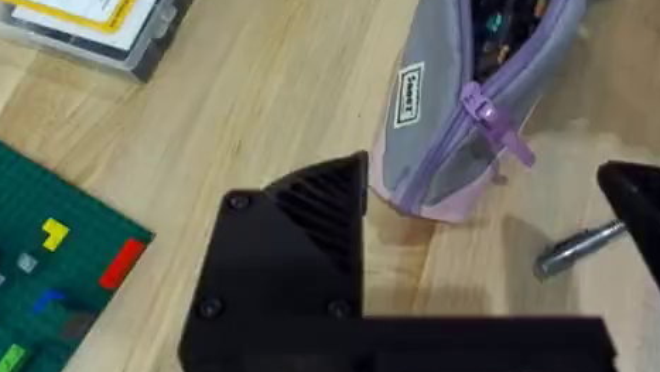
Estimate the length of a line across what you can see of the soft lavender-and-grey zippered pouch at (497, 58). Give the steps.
Real size ≈ 9.2 cm
Edges: (412, 29), (548, 76)
Size in pixels = √((548 - 412)² + (76 - 29)²) = 144 px
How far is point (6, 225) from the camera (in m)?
0.34
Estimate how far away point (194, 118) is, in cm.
37.3
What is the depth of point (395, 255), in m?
0.34
